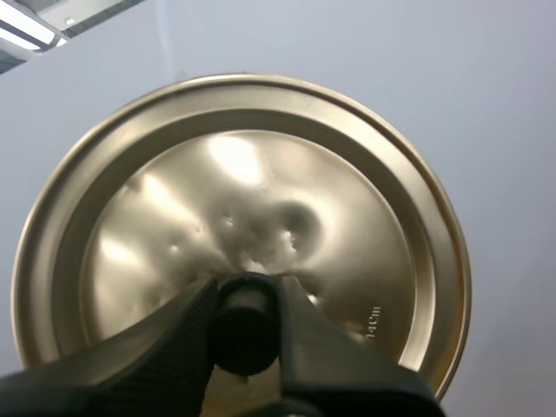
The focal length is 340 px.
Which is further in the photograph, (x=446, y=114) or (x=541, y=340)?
(x=541, y=340)

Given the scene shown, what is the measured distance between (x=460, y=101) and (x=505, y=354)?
339 millimetres

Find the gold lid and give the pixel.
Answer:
(261, 174)

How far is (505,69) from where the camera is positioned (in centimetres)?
37.2

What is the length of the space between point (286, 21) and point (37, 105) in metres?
0.29

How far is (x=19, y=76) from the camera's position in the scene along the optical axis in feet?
1.18

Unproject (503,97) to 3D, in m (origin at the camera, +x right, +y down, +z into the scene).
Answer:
(0.247, -0.124, 0.376)

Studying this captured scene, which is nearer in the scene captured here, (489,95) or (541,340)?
(489,95)

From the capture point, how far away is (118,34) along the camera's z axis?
1.183ft

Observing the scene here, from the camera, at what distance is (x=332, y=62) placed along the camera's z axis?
1.209ft

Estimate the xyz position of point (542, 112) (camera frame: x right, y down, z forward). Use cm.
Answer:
(29.5, -10.8, 38.1)

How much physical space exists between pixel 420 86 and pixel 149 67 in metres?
0.30

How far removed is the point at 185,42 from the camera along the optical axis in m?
0.37

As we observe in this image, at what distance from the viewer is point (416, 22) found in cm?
36.3

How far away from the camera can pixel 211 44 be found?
367mm

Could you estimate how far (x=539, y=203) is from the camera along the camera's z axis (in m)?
0.40
